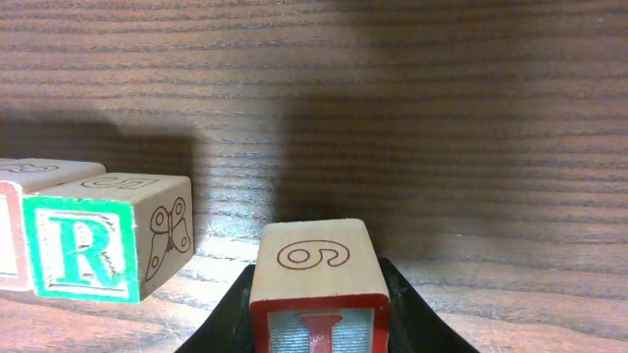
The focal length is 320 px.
**Question:** How far does the spot at pixel (199, 205) lie from the point of view of this shot? Answer in mm. Number only.
**Answer:** 106

**Question:** How far does the spot at pixel (184, 149) lie from the point of view of this shot? Answer in mm. Number only.
**Answer:** 103

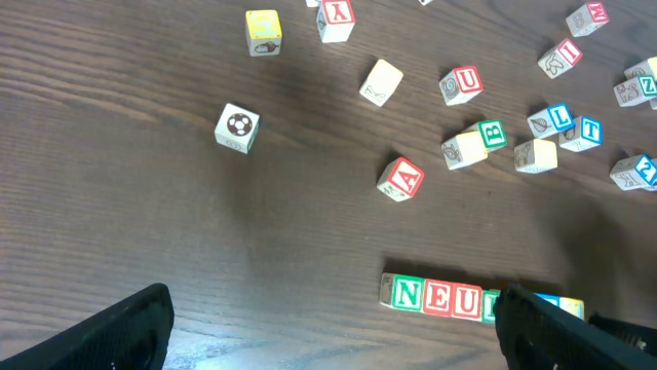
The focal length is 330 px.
**Question:** How far does the spot at pixel (207, 248) lie from the point of view of this shot? Answer in mm. Number only.
**Answer:** 293

**Question:** How far does the spot at pixel (399, 275) lie from the point of view of this shot? Answer in mm. Number only.
**Answer:** 300

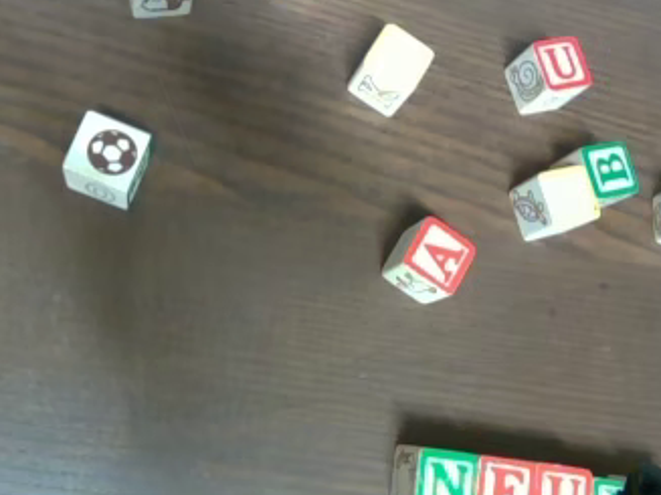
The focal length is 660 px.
**Question:** How far does the spot at pixel (281, 57) lie from the point of view of this shot? Answer in mm. Number only.
**Answer:** 356

**Question:** How far does the spot at pixel (69, 485) lie from the point of view of this shot? Answer in mm. Number only.
**Answer:** 276

